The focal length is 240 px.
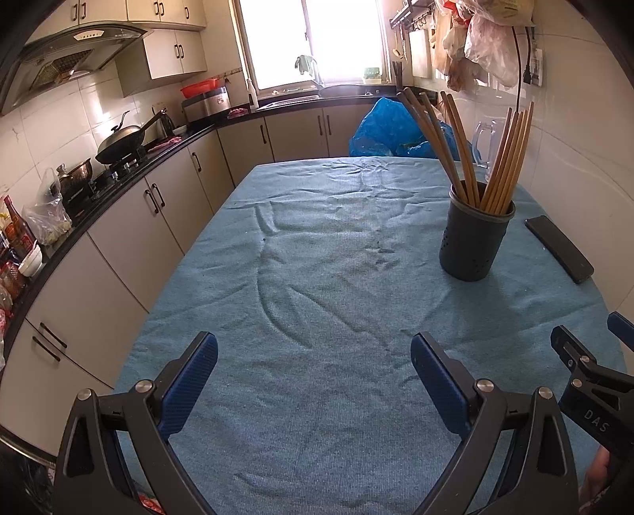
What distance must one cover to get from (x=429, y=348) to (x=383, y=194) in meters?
0.38

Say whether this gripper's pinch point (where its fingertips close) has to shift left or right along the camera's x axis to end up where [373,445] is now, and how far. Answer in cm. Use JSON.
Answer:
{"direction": "right", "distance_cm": 4.7}

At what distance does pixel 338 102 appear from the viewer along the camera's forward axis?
1216mm

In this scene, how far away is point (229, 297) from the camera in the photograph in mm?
292

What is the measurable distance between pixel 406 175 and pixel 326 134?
1093 mm

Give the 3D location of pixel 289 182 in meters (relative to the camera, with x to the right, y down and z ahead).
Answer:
(-0.055, -0.181, 0.512)

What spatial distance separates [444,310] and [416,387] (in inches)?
3.72

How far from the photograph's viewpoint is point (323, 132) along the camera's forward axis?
136.0cm

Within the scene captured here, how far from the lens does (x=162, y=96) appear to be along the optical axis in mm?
1313

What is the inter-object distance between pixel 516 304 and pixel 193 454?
15.11 inches

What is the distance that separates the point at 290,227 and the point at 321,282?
0.431 feet

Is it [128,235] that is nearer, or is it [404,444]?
[404,444]

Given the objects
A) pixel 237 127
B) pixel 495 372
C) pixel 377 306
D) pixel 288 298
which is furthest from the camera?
pixel 237 127

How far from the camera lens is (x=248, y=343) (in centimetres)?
24.0

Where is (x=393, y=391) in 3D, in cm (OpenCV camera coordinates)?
(6.9, 11.2, 18.5)

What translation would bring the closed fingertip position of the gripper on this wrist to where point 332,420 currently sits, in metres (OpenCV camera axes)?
(0.015, 0.097, 0.044)

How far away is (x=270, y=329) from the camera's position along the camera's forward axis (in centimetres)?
25.1

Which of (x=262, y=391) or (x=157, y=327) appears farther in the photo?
(x=157, y=327)

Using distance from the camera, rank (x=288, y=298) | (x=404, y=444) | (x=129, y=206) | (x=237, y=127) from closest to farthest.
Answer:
1. (x=404, y=444)
2. (x=288, y=298)
3. (x=129, y=206)
4. (x=237, y=127)

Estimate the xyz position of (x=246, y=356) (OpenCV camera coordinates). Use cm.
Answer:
(-7.0, 9.3, 22.9)

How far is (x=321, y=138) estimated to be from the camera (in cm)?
138.9

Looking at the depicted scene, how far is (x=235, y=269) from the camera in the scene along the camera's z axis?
0.33 m

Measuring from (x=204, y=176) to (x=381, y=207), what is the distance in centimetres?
129.9

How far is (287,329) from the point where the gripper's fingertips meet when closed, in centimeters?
12.6

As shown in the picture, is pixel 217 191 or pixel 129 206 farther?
pixel 217 191

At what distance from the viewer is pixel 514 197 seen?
38.1cm

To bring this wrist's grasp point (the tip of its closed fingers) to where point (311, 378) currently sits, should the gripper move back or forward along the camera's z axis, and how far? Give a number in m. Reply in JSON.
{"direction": "forward", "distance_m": 0.076}
